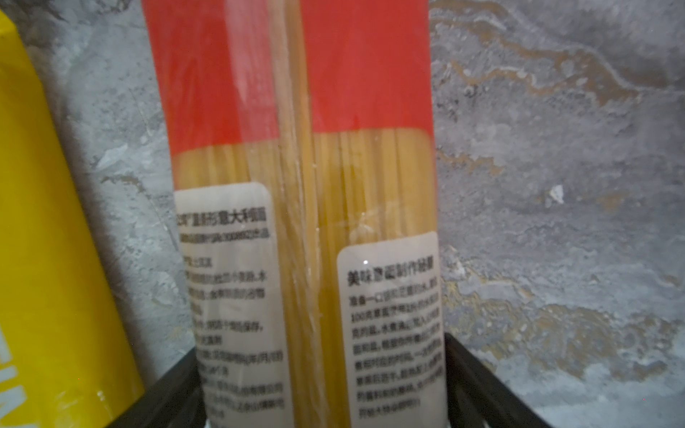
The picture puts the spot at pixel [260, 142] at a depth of 5.9 centimetres.
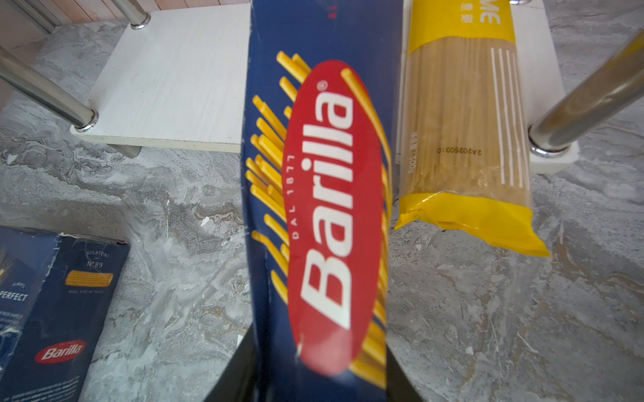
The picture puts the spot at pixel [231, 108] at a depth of 24.0 centimetres.
